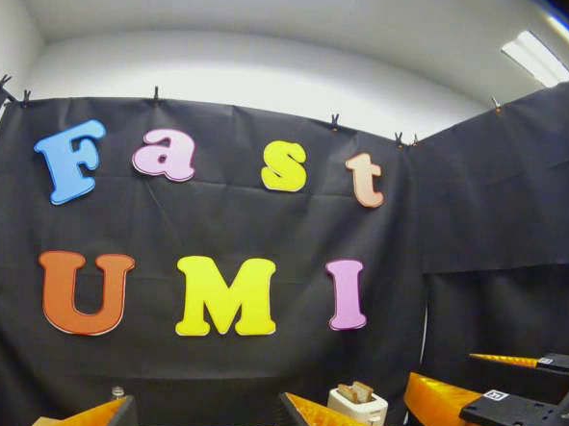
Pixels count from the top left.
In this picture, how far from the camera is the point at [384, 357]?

I'd estimate 100.9cm.

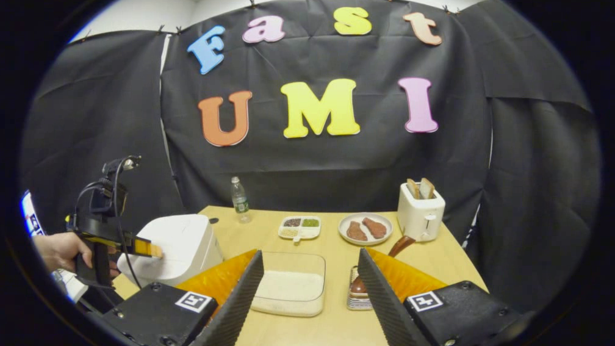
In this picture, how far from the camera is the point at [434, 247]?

I'd estimate 50.1cm.

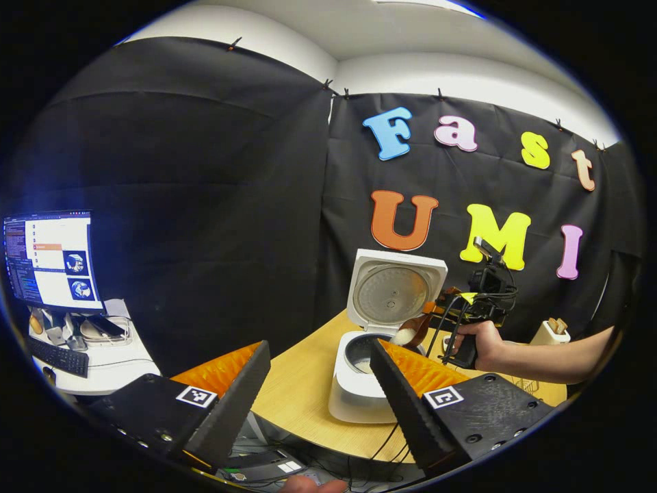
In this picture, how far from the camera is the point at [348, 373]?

I'd estimate 31.7cm.

